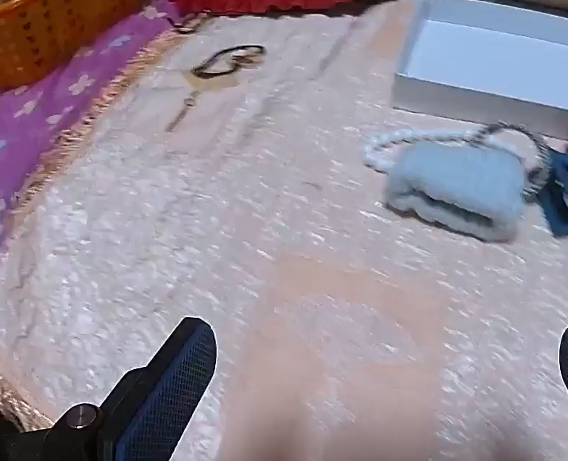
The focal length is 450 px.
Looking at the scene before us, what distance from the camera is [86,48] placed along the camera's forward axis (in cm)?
52.5

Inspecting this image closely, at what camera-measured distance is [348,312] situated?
0.230m

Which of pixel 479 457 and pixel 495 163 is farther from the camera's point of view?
pixel 495 163

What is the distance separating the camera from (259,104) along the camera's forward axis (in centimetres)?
36.9

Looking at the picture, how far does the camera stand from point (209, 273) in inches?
10.17

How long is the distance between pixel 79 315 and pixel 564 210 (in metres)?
0.309

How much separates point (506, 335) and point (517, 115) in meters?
0.186

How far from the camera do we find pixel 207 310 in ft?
0.795

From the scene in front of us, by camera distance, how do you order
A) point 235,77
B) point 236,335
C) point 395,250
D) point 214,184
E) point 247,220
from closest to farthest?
point 236,335 → point 395,250 → point 247,220 → point 214,184 → point 235,77

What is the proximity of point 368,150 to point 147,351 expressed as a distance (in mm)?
200

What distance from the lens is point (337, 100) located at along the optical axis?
0.357 meters

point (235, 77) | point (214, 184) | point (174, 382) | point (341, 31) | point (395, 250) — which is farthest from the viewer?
point (341, 31)

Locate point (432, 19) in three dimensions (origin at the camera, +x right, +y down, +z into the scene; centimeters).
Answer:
(16.3, -24.6, 45.4)

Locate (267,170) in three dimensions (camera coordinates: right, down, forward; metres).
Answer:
(-0.012, -0.042, 0.311)

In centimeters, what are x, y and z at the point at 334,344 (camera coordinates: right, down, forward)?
(2.4, 5.8, 21.9)

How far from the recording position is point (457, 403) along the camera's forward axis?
18.7cm

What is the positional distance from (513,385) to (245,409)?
0.130 metres

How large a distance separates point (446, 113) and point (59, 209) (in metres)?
0.312

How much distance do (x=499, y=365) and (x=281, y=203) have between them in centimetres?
16.5

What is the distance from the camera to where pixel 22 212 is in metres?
0.317

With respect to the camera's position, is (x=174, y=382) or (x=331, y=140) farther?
(x=331, y=140)

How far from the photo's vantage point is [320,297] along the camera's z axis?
238 mm

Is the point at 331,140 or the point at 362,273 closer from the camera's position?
the point at 362,273
